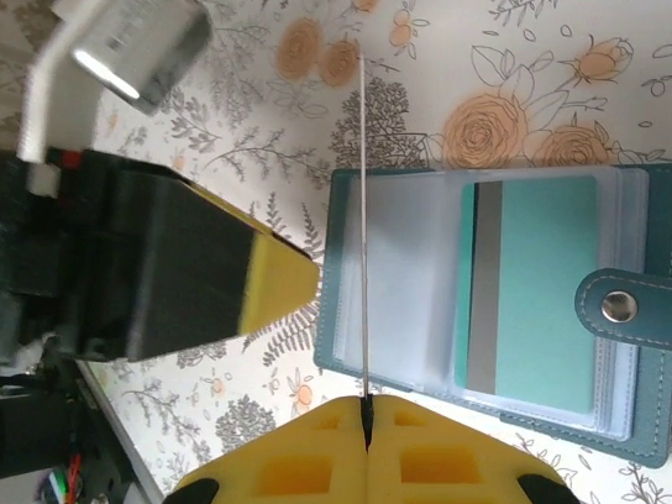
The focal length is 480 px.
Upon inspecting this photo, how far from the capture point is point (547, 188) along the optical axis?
0.180m

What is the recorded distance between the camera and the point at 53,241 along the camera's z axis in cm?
14.0

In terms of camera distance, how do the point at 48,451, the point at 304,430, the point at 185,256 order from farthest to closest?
the point at 48,451 > the point at 185,256 > the point at 304,430

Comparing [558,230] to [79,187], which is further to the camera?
[558,230]

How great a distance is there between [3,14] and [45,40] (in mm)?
44

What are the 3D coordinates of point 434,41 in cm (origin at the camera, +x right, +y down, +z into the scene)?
(4.9, -10.5, 23.4)

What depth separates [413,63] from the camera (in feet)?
0.793

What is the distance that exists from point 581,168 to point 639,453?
0.101 metres

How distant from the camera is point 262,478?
2.69 inches

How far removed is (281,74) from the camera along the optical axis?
0.310 meters

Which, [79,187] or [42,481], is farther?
[42,481]

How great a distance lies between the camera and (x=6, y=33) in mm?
543

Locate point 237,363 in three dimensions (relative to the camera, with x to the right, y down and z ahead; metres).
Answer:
(-0.062, 0.071, 0.312)

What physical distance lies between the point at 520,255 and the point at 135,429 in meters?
0.335

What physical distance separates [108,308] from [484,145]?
0.163 meters

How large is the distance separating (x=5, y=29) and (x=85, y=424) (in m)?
0.438

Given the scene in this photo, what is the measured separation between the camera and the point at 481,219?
0.196 metres

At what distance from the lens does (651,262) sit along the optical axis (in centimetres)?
15.8

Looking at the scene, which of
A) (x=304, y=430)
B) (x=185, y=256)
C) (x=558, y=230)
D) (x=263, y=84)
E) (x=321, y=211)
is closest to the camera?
(x=304, y=430)

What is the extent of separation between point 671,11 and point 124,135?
1.406ft

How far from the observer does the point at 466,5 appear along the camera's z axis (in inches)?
8.82

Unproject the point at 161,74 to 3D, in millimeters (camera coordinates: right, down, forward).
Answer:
(-59, -60, 163)
